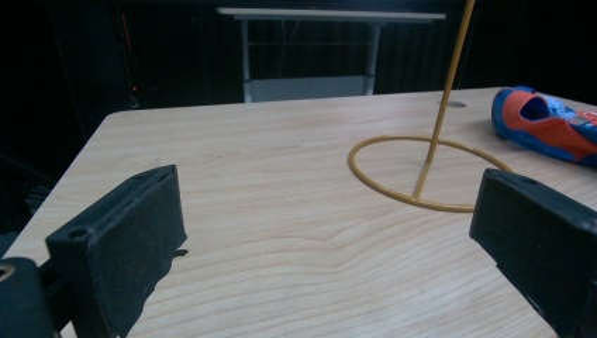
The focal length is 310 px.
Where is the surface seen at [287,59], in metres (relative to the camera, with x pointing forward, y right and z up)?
(1.843, -0.064, 0.662)

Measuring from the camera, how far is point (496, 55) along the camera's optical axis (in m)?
1.369

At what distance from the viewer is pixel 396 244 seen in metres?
0.209

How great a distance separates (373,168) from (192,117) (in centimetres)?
27.7

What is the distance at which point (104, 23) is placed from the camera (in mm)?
1136

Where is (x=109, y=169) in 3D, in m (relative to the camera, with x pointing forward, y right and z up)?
(0.297, -0.185, 0.000)

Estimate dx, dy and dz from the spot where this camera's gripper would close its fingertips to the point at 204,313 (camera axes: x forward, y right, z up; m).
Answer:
(0.044, -0.058, -0.067)

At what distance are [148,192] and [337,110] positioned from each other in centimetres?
43.6

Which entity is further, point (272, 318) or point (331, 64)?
point (331, 64)

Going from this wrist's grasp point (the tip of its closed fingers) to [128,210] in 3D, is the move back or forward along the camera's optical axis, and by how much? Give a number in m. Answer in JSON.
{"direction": "back", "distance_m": 0.048}

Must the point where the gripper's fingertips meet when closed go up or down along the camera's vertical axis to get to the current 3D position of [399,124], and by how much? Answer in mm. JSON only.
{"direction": "up", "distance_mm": 71}

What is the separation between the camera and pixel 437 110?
1.652ft

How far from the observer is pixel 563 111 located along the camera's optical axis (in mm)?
421

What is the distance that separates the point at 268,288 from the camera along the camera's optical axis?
17.3 centimetres

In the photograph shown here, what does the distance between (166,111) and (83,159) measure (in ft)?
0.556

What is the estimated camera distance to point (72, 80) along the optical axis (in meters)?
1.176

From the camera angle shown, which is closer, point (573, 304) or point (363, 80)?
point (573, 304)

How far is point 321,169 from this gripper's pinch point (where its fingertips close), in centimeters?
19.2

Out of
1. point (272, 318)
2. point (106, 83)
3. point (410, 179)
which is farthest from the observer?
point (106, 83)

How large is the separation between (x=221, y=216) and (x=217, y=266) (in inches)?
2.11

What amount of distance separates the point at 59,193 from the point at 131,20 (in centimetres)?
176.1

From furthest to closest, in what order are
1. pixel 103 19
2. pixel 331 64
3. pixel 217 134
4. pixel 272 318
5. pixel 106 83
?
pixel 331 64, pixel 106 83, pixel 103 19, pixel 217 134, pixel 272 318

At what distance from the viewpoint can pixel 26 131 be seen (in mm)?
1126

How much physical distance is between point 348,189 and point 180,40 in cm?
156.7

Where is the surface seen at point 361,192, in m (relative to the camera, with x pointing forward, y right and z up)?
(0.269, 0.055, -0.020)

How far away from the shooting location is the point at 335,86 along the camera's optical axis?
6.194 ft
